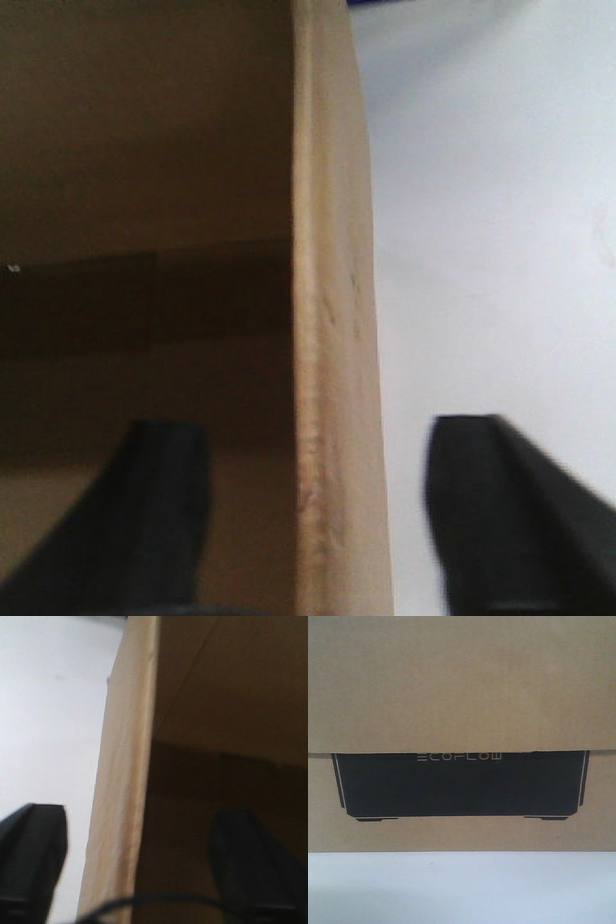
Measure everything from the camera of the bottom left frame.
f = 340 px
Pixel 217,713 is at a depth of 38.3 centimetres.
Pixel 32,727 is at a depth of 42.6 centimetres.
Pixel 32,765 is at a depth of 40.3 centimetres.
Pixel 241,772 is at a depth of 45.7 centimetres.
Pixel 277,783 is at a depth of 46.2 centimetres.
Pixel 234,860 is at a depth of 9.2 centimetres.
